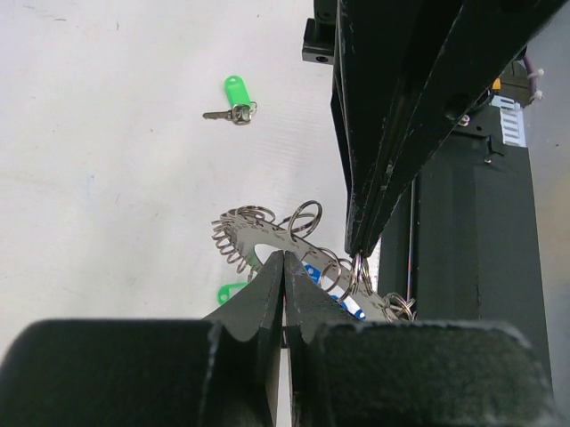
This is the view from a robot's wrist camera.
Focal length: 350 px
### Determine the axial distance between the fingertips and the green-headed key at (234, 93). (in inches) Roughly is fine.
11 inches

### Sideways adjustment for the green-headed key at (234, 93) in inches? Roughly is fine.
left by 2 inches

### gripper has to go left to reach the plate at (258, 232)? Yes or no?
yes

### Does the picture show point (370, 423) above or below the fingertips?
below

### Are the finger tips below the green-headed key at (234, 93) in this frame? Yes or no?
yes

